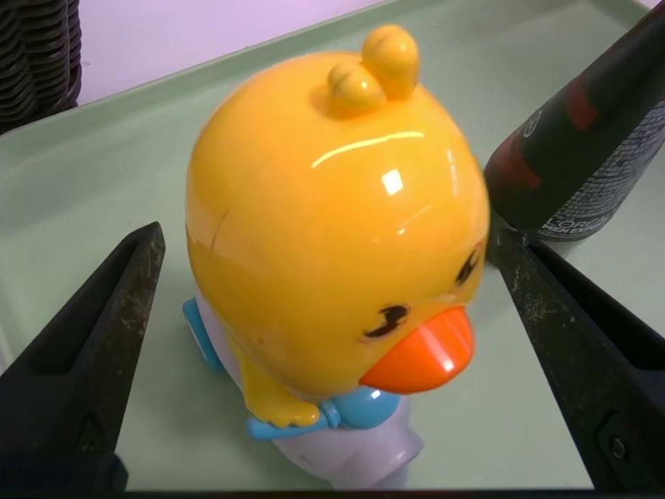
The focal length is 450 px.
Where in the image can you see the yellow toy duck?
(336, 229)

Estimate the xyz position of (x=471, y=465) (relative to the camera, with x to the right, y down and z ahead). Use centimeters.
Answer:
(4.6, 7.2, 15.2)

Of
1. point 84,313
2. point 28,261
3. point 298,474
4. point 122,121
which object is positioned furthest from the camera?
point 122,121

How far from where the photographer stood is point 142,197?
0.185 m

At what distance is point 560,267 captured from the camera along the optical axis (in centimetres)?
10.4

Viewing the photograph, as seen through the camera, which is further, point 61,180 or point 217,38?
point 217,38

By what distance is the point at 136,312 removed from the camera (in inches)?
3.83

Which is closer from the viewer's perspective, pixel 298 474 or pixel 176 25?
pixel 298 474

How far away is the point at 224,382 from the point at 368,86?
125 mm

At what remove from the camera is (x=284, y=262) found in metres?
0.060

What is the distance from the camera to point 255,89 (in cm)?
6.4

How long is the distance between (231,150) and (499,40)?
264 mm

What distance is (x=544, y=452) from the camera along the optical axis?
0.158m

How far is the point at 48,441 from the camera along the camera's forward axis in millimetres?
59

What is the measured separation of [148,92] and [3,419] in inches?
7.04

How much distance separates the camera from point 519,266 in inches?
4.48

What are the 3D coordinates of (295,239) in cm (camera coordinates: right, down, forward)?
(-0.5, -0.1, 5.9)

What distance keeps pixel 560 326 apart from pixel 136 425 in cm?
12.8
